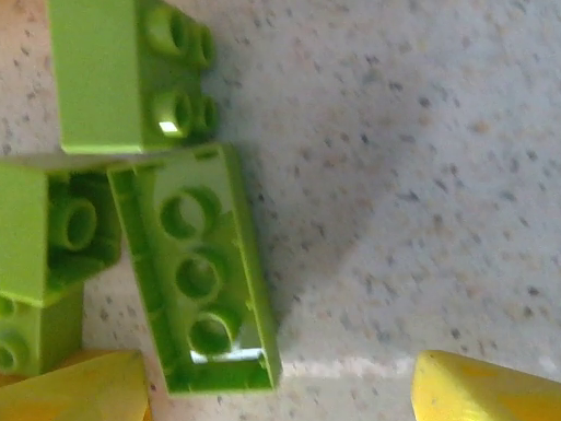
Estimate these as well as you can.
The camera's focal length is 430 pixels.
> From this vantage point, how far off is the speckled tabletop seen at [445, 166]? Reply in plain English.
Depth: 10.3 cm.
> Give me the range from the camera to the long upturned brick seen at [199, 264]. Reply in plain English.
About 11.1 cm from the camera.
> How far away does pixel [439, 222] sit from the point where this was shot? Reply in plain English.
I'd say 10.6 cm.
> How far away from the viewer does pixel [8, 355] sit? Reply in plain English.
Pixel [8, 355] sits about 11.7 cm away.
> How far does the camera sit from pixel [328, 269]? Reply in plain English.
Its depth is about 11.4 cm.
> Work out how far pixel [190, 234] is from the camera's viewpoint. Reply in plain English.
I'd say 10.9 cm.
